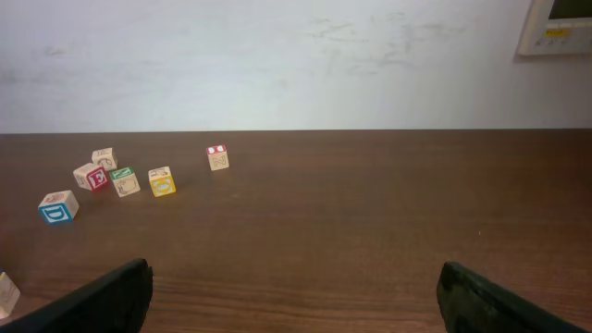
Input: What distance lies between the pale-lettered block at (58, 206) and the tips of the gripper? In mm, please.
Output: About 422 millimeters.
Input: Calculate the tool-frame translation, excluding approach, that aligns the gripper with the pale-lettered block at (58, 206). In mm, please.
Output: 307 millimeters left; 138 millimeters down.
